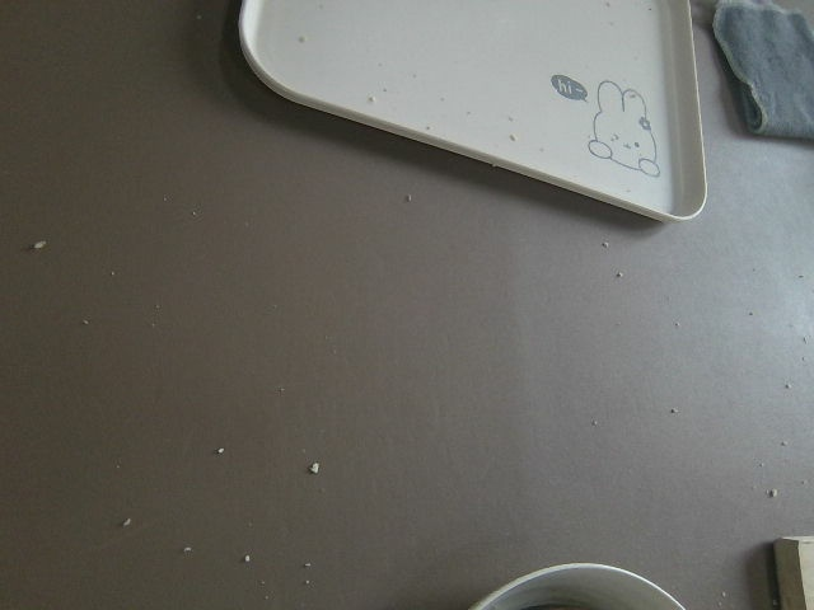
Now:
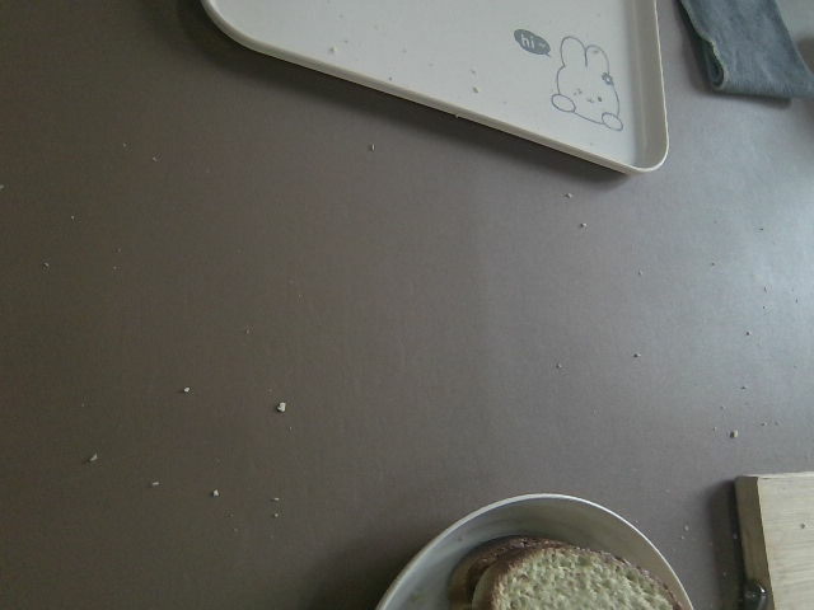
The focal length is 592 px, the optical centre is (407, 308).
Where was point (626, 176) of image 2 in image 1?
[663, 223]
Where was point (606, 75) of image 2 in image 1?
[643, 120]
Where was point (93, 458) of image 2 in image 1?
[126, 522]
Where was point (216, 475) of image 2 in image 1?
[248, 540]
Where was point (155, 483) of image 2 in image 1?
[188, 549]
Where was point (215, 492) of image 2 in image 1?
[247, 558]
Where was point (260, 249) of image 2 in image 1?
[296, 304]
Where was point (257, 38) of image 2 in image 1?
[298, 91]
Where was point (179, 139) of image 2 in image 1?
[219, 192]
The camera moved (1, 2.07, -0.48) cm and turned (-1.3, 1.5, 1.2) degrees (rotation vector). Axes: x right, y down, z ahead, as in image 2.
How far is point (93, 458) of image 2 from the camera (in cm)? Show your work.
Match in image 1: (126, 522)
Lens distortion: small
Corrected for the turn = (126, 522) rotated by (1.3, -1.5, -1.2) degrees = (114, 516)
Shift in y = 516 - 458 = 58 px
Pixels from centre = 516 - 308 = 208 px
Depth = (focal length * move down - pixels from centre * move ahead) / shift = (592 * 2.07 - 208 * (-0.48)) / 58 = (1225.44 - (-99.84)) / 58 = 1325.28 / 58 = 22.8 cm
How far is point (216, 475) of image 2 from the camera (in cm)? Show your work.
Match in image 1: (248, 540)
Lens distortion: small
Corrected for the turn = (248, 540) rotated by (1.3, -1.5, -1.2) degrees = (237, 530)
Shift in y = 530 - 475 = 55 px
Pixels from centre = 530 - 308 = 222 px
Depth = (focal length * move down - pixels from centre * move ahead) / shift = (592 * 2.07 - 222 * (-0.48)) / 55 = (1225.44 - (-106.56)) / 55 = 1332 / 55 = 24.2 cm
